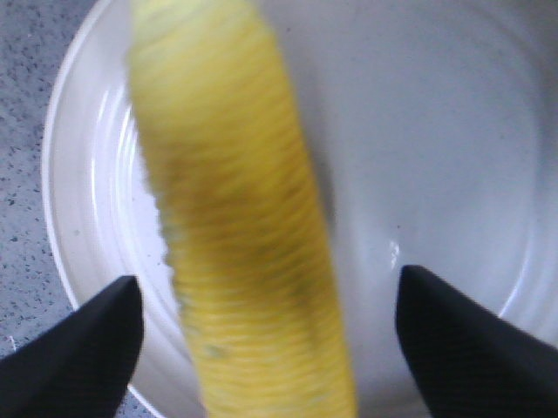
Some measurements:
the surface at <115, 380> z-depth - 3.8 inches.
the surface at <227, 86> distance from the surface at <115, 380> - 2.8 inches.
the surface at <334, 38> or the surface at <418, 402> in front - The surface at <334, 38>.
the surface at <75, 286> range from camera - 6.7 inches.
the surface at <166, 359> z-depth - 6.9 inches.
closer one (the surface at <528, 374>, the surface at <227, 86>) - The surface at <528, 374>.
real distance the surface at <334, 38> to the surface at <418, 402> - 5.0 inches.
